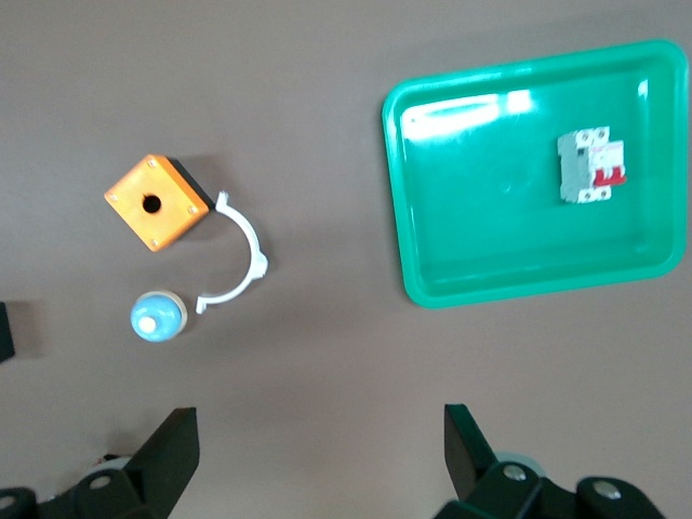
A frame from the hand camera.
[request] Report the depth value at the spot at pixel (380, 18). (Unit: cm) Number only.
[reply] 46.4
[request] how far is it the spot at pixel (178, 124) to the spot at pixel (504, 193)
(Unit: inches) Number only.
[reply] 15.6
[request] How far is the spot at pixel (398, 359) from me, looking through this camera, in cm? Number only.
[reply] 54.8
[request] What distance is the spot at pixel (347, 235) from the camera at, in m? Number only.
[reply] 0.515
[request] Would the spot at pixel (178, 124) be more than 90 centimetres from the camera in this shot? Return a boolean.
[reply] false
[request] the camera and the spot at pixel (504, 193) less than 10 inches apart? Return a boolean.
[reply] false
